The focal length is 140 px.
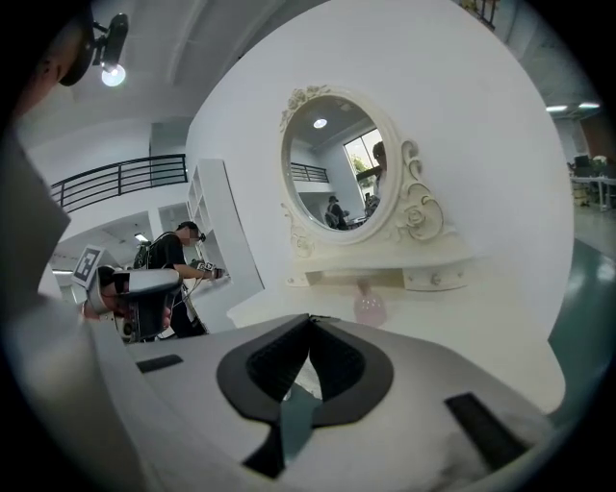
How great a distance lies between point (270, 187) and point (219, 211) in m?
0.630

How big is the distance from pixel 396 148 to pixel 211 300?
1403 mm

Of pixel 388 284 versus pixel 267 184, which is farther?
pixel 267 184

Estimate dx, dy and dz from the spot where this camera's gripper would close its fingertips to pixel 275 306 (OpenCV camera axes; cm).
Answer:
(-12.8, 20.5, 45.0)

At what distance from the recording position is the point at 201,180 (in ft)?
3.357

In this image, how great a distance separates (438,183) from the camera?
320mm

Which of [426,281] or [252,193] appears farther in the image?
[252,193]

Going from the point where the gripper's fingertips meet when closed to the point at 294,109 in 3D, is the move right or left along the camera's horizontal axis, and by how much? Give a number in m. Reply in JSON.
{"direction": "left", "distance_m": 0.059}

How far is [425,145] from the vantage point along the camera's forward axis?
0.308m

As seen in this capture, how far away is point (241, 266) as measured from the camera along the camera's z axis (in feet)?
3.924

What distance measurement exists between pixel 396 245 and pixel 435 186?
224mm

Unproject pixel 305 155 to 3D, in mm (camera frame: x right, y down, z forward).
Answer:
(-15, -401, 603)

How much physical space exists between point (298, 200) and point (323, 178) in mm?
167

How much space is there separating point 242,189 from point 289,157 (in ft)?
1.952

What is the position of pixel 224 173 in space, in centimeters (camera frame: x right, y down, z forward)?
(-79.1, -65.6, 118.1)

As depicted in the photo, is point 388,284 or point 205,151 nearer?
point 388,284

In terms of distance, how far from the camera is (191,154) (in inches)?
80.93

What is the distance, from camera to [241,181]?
1.042m

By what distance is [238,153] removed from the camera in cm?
96.3

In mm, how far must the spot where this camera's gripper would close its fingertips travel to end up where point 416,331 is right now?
290

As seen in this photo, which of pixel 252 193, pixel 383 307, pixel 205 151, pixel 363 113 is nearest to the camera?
pixel 383 307

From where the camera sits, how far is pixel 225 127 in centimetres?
100.7

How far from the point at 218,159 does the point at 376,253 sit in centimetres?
152.7

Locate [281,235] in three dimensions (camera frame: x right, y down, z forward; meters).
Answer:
(-0.166, -0.043, 0.872)

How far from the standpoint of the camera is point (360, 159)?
0.465 m

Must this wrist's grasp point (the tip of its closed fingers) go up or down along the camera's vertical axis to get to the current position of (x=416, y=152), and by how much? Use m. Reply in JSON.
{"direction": "up", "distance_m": 0.322}

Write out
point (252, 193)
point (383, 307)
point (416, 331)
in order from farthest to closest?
point (252, 193) → point (383, 307) → point (416, 331)
